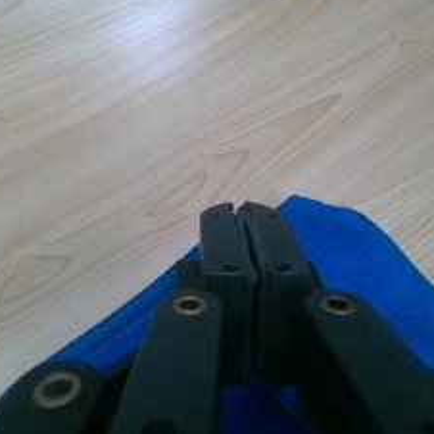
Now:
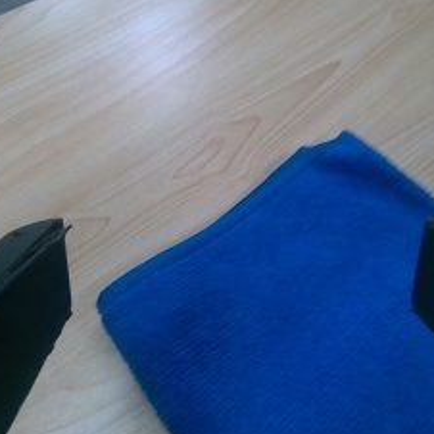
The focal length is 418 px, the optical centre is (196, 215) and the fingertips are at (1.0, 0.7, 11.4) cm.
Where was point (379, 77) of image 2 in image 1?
[379, 118]
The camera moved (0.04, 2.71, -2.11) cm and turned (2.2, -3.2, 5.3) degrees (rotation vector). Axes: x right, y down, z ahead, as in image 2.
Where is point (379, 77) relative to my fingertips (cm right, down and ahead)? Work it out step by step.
Match in image 1: (379, 118)
Lens distortion: small
Corrected for the turn = (379, 118) rotated by (-2.2, 3.2, -5.3) degrees = (396, 115)
Shift in y = 115 - 77 = 38 px
Pixels from centre = 115 - 215 = -100 px
Depth = (focal length × move down - pixels from centre × move ahead) / shift = (418 × 2.71 - (-100) × (-2.11)) / 38 = (1132.78 - 211) / 38 = 921.78 / 38 = 24.3 cm
Right of the camera = (x - centre x) × depth / focal length = (379 - 196) × 24.3 / 418 = 10.6 cm
Down from the camera = (y - centre y) × depth / focal length = (77 - 215) × 24.3 / 418 = -8.0 cm
From the fingertips = (right, down, depth) - fingertips = (10.6, -8.0, 24.3) - (1.0, 0.7, 11.4) = (9.6, -8.7, 12.9) cm
Would the fingertips close on that exact spot? no
